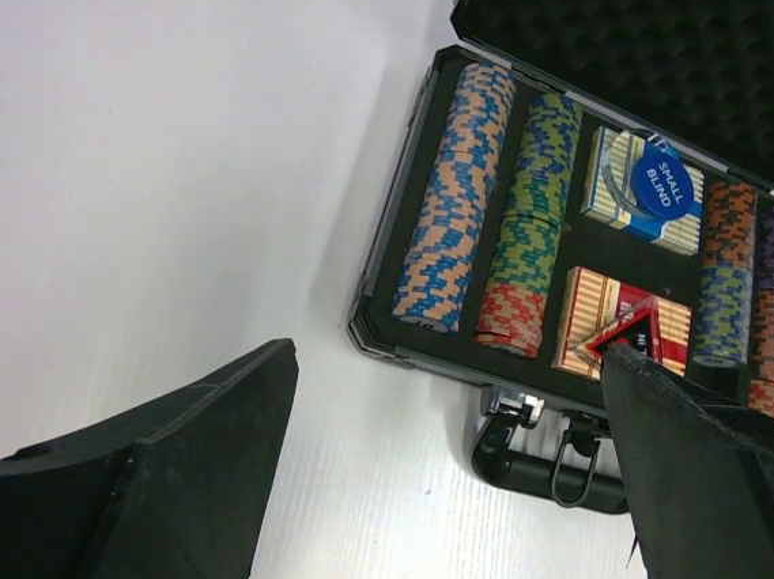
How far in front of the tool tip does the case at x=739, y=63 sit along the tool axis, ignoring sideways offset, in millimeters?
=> Roughly 255 millimeters
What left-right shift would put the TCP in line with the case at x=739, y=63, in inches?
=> Right 7.5 inches
